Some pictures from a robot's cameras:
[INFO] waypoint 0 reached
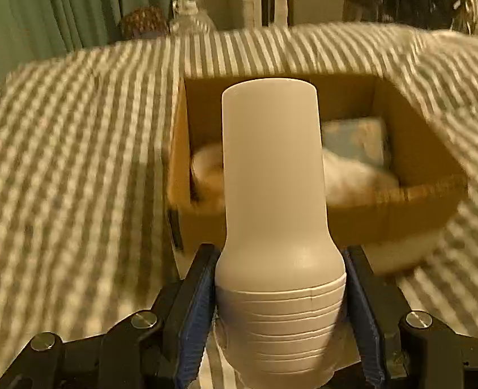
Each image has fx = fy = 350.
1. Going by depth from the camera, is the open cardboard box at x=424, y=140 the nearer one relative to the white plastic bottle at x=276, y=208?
no
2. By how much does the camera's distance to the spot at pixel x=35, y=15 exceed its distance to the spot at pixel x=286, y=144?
1380 mm
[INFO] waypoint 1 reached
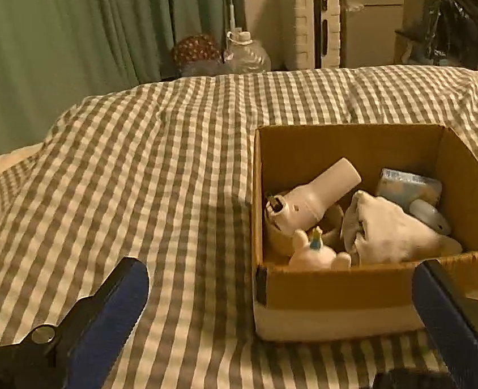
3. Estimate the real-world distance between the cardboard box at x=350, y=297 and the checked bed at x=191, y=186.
235 mm
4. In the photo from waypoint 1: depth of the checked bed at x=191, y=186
399 mm
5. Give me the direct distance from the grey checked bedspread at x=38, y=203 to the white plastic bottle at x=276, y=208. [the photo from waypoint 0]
262 mm
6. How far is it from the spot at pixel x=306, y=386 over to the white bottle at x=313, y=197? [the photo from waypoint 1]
184 mm
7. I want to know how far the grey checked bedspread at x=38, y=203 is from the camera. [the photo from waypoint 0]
278 mm
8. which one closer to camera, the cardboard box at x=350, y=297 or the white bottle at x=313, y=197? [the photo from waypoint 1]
the cardboard box
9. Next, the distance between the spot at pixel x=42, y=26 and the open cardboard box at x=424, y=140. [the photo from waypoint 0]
2057 mm
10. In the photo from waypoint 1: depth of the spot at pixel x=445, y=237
302 mm
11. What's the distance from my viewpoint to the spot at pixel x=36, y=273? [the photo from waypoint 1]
250 mm
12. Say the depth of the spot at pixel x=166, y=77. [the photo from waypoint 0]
457 mm
